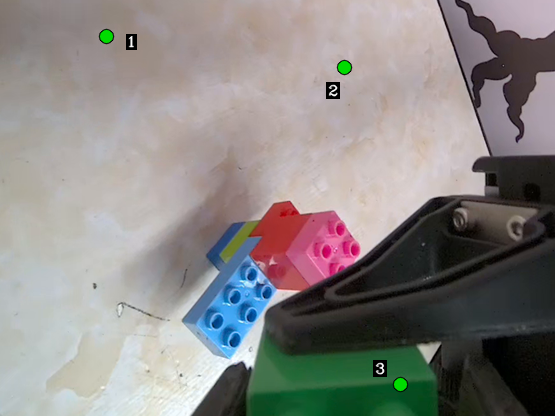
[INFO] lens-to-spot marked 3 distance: 79 mm
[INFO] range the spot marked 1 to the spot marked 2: 233 mm
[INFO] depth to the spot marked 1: 303 mm
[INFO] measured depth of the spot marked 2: 439 mm
